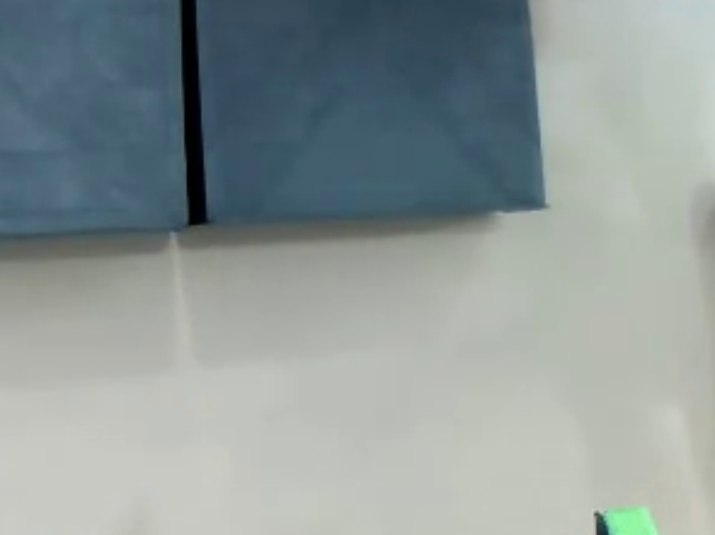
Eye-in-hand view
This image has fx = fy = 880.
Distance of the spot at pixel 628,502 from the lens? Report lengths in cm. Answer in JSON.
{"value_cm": 56.8}
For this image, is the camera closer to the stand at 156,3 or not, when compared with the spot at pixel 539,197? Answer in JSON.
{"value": true}
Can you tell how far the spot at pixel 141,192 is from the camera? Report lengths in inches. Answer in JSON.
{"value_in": 17.0}
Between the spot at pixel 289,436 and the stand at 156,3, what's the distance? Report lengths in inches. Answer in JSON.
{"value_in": 9.9}
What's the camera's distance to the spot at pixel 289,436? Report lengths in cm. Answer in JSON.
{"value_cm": 49.4}
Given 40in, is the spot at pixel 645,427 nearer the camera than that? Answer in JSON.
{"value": true}
